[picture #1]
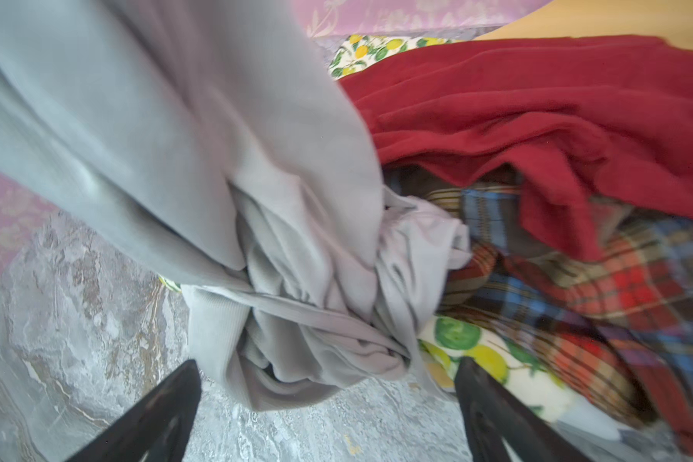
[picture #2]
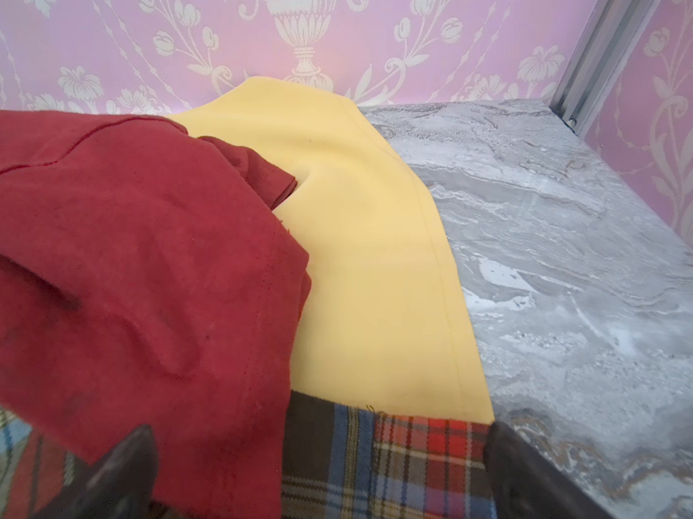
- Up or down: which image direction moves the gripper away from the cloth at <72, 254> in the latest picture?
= down
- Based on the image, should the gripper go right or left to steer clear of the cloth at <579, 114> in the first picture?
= left
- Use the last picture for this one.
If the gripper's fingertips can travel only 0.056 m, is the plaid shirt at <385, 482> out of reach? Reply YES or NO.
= YES.
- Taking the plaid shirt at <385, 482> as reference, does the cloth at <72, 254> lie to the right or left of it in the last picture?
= left
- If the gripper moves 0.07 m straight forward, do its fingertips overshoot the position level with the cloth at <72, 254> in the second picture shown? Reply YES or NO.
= YES.
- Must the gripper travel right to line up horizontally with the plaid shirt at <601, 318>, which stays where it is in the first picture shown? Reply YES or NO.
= YES.
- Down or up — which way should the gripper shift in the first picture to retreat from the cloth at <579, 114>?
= down
